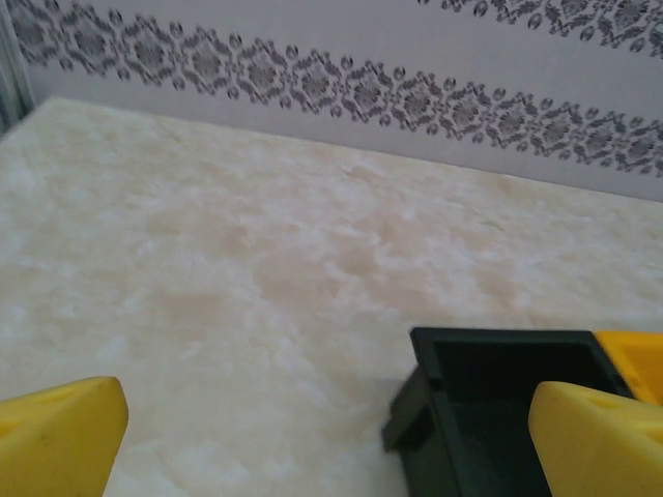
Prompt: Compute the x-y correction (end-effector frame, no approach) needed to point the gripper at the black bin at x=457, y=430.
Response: Shift 6.0 cm to the right and 8.3 cm down.

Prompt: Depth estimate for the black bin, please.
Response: I'd say 18.6 cm.

